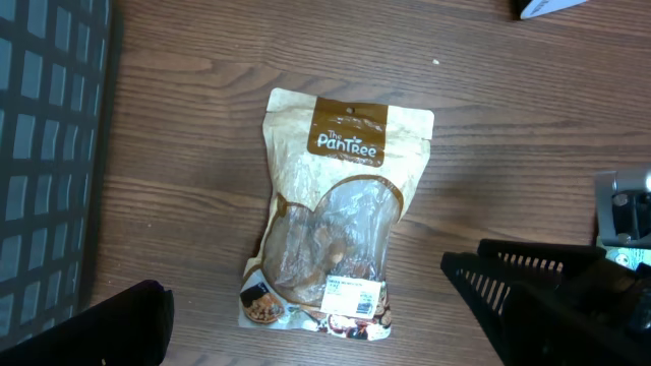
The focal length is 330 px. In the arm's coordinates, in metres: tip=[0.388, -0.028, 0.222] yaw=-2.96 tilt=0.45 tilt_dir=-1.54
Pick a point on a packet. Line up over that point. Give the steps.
Packet: pixel (349, 147)
Spot straight below the gripper: (311, 220)
Offset right in the image ≈ 0.034 m
Offset up in the image ≈ 0.064 m
Image right, in the arm's axes = (cos(yaw), sin(yaw)) = (cos(-2.96), sin(-2.96)) = (-0.984, -0.181)
Image up, in the arm's axes = (-sin(yaw), cos(yaw)) = (0.181, -0.984)
Move = offset right · image right + offset up · image up = 0.034 · (-0.984, -0.181) + 0.064 · (0.181, -0.984) = (-0.022, -0.069) m
New position = tip + move = (0.388, -0.028) + (-0.022, -0.069) = (0.366, -0.097) m
Distance to move = √((-0.022)² + (-0.069)²) = 0.072 m
Lined up to begin with (within 0.02 m)? 0.072 ≥ 0.02, so no
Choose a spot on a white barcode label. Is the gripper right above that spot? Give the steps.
White barcode label: pixel (351, 295)
Spot straight below the gripper: (311, 220)
Offset right in the image ≈ 0.036 m
Offset up in the image ≈ -0.068 m
Image right, in the arm's axes = (cos(yaw), sin(yaw)) = (cos(-2.96), sin(-2.96)) = (-0.984, -0.181)
Image up, in the arm's axes = (-sin(yaw), cos(yaw)) = (0.181, -0.984)
Move = offset right · image right + offset up · image up = 0.036 · (-0.984, -0.181) + (-0.068) · (0.181, -0.984) = (-0.048, 0.060) m
New position = tip + move = (0.388, -0.028) + (-0.048, 0.060) = (0.340, 0.032) m
Distance to move = √((-0.048)² + 0.060²) = 0.077 m
Lined up (within 0.02 m)? 0.077 ≥ 0.02, so no
